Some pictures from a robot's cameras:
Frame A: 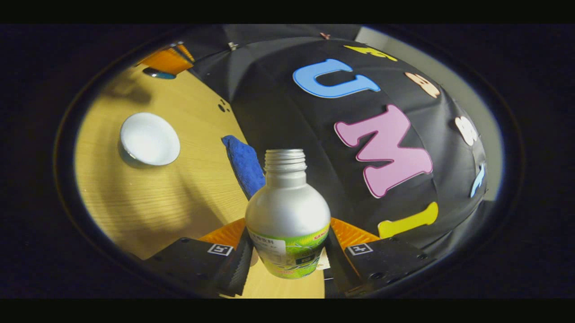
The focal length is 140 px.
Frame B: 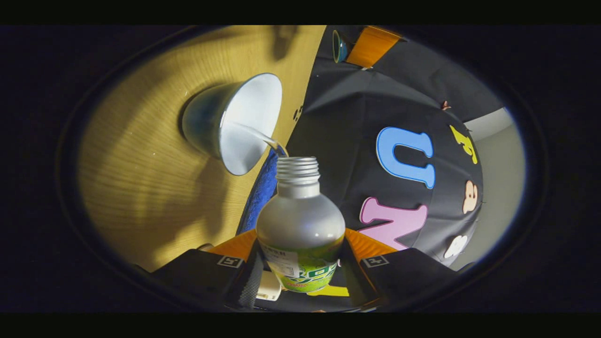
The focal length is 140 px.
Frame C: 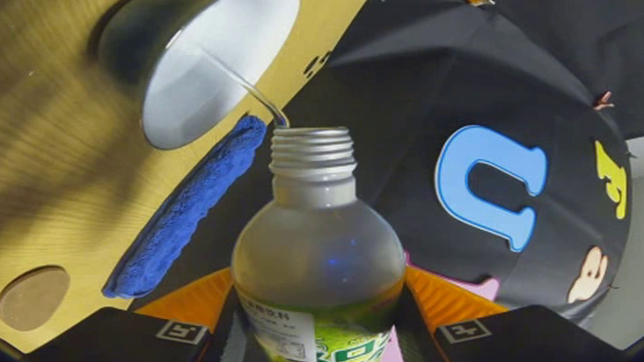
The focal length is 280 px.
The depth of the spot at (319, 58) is 0.519 m.
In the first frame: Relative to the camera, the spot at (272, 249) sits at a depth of 0.086 m.
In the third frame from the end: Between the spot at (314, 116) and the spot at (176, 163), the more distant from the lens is the spot at (314, 116).
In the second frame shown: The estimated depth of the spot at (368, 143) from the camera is 0.495 m.
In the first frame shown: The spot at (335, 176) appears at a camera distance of 0.437 m.
